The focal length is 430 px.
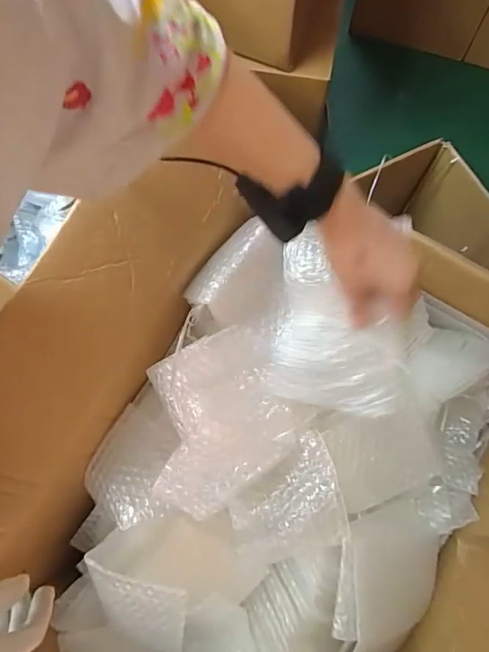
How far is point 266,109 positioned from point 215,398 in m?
0.277

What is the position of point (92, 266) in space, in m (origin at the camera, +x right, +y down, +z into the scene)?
(-0.145, -0.057, 0.416)

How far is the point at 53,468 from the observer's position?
0.454 metres

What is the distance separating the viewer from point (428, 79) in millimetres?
1352

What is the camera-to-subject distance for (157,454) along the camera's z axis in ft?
1.608

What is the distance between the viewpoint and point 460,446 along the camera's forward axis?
560mm

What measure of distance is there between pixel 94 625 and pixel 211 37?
56.9 cm

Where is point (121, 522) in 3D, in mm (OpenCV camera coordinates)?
(-137, 218, 482)

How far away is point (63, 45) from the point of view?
19.2 cm

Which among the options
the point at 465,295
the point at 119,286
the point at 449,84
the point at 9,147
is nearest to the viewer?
the point at 9,147

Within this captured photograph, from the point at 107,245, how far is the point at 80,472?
0.875 ft

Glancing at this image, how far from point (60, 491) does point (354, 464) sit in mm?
327

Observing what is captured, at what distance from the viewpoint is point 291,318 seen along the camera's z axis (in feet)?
1.572

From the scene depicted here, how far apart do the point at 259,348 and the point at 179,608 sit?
0.872ft

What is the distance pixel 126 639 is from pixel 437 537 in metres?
0.398

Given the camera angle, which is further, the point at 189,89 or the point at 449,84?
the point at 449,84

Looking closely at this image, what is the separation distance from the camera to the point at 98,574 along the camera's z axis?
16.86 inches

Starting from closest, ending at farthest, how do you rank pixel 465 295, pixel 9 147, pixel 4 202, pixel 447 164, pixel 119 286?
pixel 9 147, pixel 4 202, pixel 119 286, pixel 465 295, pixel 447 164

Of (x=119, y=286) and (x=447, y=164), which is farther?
(x=447, y=164)

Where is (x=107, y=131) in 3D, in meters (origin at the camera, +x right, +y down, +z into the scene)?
(-0.081, -0.115, 0.257)

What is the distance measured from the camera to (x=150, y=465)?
1.593 ft

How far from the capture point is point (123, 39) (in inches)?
7.96

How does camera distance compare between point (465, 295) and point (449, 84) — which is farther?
point (449, 84)
